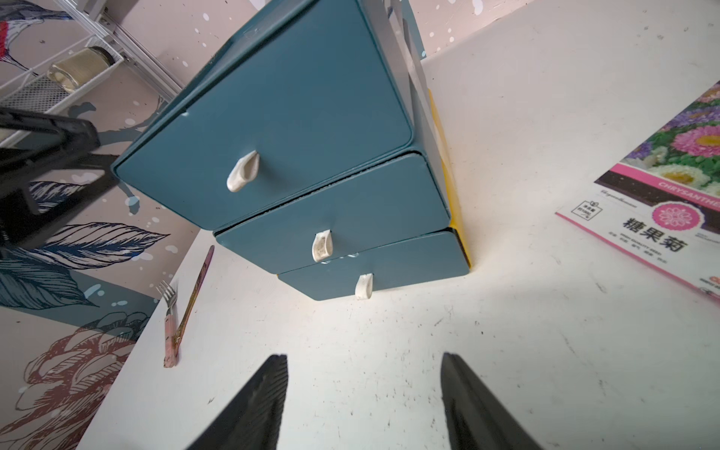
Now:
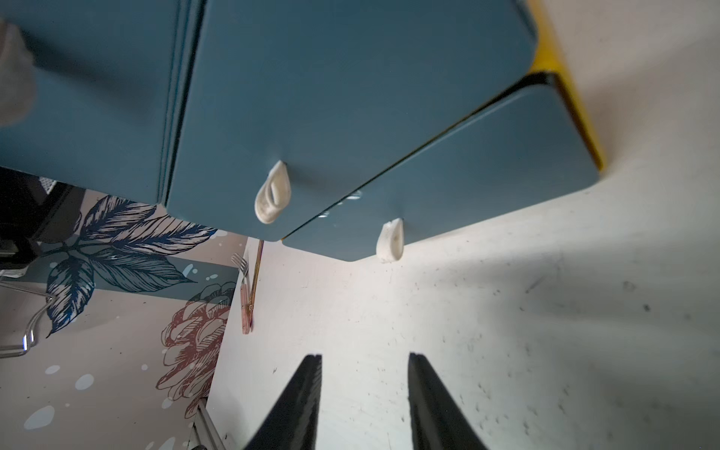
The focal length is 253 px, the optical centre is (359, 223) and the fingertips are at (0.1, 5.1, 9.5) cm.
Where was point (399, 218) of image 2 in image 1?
[371, 273]
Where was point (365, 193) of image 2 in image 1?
[359, 255]
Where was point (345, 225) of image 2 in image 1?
[335, 272]
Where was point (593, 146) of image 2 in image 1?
[468, 257]
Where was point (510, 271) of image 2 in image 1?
[428, 313]
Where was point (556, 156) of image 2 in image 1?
[453, 258]
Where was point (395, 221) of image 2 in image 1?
[368, 274]
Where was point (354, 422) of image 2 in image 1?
[308, 426]
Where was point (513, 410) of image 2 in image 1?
[423, 392]
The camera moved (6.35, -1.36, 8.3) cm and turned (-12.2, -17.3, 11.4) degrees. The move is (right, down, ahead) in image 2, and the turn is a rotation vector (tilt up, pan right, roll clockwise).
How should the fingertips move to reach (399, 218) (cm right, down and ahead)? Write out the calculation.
Same point in image 1: (371, 273)
Lens distortion: small
With the camera's turn undone = (371, 273) rotated by (12.2, 17.3, -11.4) degrees = (455, 208)
Disparity in x = 455 - 399 = 56 px
Pixels from centre = 455 - 359 = 96 px
Depth = (focal length * move right - pixels from centre * move ahead) / disparity = (253 * 6.35 - 96 * 8.3) / 56 = (1606.55 - 796.8) / 56 = 809.75 / 56 = 14.5 cm
Right of the camera = (x - centre x) * depth / focal length = (399 - 359) * 14.5 / 253 = 2.3 cm
Down from the camera = (y - centre y) * depth / focal length = (218 - 223) * 14.5 / 253 = -0.3 cm
From the fingertips = (right, down, depth) - fingertips = (2.3, -0.3, 14.5) - (0.1, 5.1, 9.5) = (2.2, -5.4, 5.0) cm
Between the fingers? no
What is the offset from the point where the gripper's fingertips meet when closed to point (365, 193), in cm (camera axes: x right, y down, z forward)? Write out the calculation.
Same point in image 1: (359, 255)
Lens distortion: small
With the camera's turn undone = (359, 255) rotated by (12.2, 17.3, -11.4) degrees = (439, 193)
Disparity in x = 439 - 365 = 74 px
Pixels from centre = 439 - 359 = 80 px
Depth = (focal length * move right - pixels from centre * move ahead) / disparity = (253 * 6.35 - 80 * 8.3) / 74 = (1606.55 - 664) / 74 = 942.55 / 74 = 12.7 cm
Right of the camera = (x - centre x) * depth / focal length = (365 - 359) * 12.7 / 253 = 0.3 cm
Down from the camera = (y - centre y) * depth / focal length = (193 - 223) * 12.7 / 253 = -1.5 cm
From the fingertips = (right, down, depth) - fingertips = (0.3, -1.5, 12.7) - (0.1, 5.1, 9.5) = (0.2, -6.6, 3.2) cm
Between the fingers? no
